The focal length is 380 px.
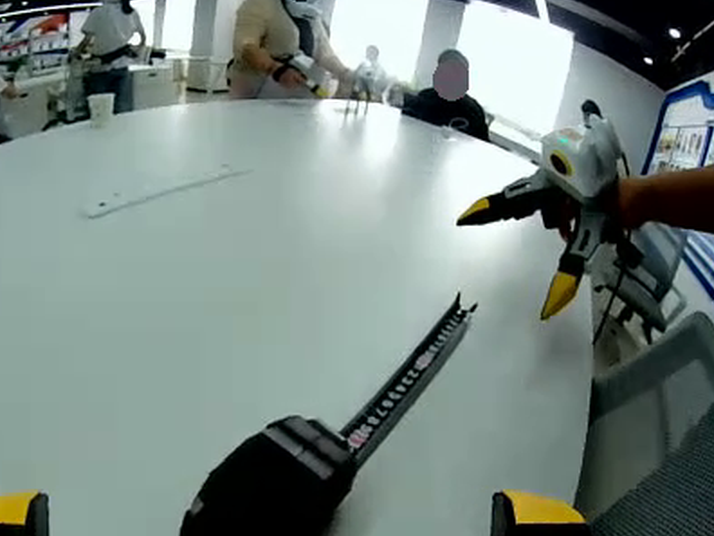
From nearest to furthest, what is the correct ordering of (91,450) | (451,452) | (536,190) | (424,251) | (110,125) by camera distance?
(91,450), (451,452), (536,190), (424,251), (110,125)

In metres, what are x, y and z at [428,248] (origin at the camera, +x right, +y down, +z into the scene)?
(0.099, -0.029, 0.526)

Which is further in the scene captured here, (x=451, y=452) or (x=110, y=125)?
(x=110, y=125)

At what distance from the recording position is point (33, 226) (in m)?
0.35

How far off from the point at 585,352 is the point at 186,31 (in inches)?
252.13

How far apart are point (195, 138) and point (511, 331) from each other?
71.4 cm

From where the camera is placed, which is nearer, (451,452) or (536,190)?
(451,452)

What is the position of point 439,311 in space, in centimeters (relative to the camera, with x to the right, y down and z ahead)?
(8.8, 4.4, 40.1)

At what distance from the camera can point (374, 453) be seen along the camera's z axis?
0.767 ft

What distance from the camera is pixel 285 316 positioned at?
1.077ft

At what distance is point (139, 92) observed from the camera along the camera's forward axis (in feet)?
8.21

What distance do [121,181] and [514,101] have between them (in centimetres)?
502.6

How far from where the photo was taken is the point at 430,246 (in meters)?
0.53

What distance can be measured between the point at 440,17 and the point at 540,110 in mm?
1773

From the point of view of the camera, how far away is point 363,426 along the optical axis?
0.24 meters

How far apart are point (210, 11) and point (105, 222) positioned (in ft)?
18.84

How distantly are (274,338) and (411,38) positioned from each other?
550.6cm

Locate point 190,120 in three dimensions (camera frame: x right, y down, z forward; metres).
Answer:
(-0.422, -0.412, 0.903)

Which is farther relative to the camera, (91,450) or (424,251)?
(424,251)

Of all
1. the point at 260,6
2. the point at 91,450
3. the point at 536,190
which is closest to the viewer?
the point at 91,450

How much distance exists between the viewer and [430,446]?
0.25 metres

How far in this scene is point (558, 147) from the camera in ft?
1.07

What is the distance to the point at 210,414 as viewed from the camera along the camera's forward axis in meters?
0.22
